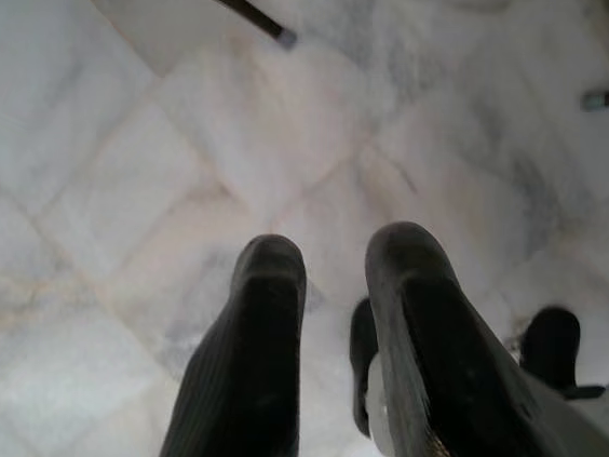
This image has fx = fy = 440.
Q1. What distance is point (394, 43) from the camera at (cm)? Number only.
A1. 65.7

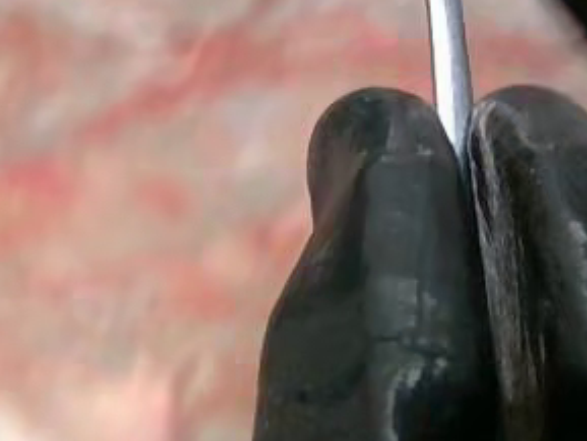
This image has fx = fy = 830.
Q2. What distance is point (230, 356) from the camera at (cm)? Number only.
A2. 28.5

